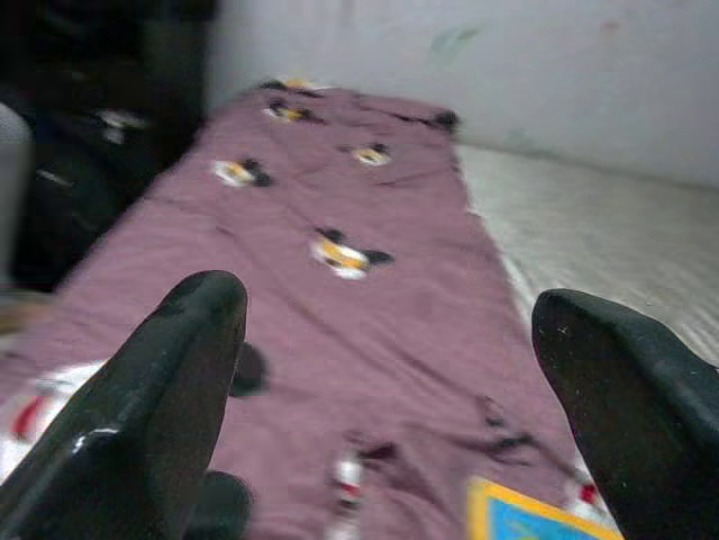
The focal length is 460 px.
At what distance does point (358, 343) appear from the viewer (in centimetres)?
55.1

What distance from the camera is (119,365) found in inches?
2.50

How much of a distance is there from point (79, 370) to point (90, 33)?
0.811m

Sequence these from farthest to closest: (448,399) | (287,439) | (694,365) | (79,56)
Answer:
(79,56) → (448,399) → (287,439) → (694,365)

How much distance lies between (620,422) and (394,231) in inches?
29.41

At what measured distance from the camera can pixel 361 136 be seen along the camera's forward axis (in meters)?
1.167

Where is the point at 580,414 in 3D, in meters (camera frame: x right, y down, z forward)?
(0.040, 0.026, 0.083)

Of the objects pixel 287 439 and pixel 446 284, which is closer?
pixel 287 439

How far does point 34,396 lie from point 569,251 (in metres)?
0.888

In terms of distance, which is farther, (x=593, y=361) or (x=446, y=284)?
(x=446, y=284)

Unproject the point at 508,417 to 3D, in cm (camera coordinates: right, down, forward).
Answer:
(15.3, 15.4, 47.4)

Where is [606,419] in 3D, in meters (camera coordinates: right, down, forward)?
(0.040, 0.025, 0.075)

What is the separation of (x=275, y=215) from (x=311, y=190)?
132 mm

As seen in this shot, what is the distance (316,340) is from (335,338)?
24 millimetres

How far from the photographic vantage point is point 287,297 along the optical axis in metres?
0.603

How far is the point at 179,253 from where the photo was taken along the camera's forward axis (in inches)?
25.62

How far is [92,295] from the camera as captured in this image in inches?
21.71

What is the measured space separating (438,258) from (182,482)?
70.5 centimetres

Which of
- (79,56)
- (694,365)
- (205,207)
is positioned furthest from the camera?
(79,56)

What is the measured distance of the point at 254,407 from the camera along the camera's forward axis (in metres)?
0.450

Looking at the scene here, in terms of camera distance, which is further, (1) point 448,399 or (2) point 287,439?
(1) point 448,399

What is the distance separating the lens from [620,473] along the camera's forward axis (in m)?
0.070

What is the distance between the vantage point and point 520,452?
0.455m
